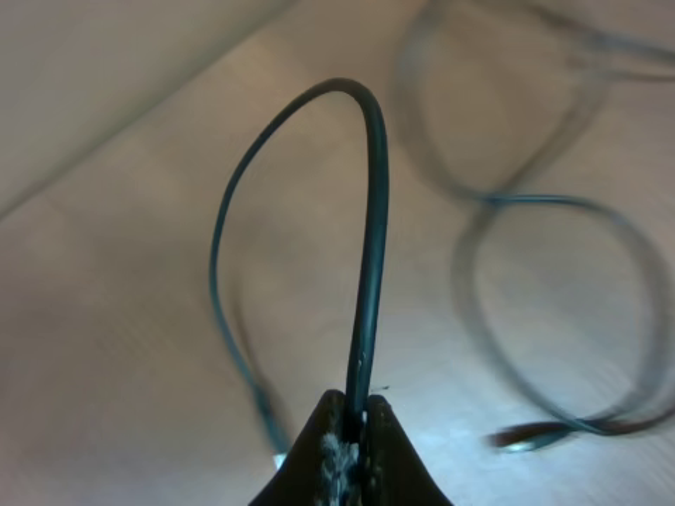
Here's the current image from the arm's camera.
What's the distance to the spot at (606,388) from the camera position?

28.0cm.

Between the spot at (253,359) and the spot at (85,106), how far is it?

20.4cm.

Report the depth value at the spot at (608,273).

29.9cm.

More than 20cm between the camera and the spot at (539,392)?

Yes.

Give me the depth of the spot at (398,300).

29.0cm.

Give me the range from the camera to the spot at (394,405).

27.4cm.

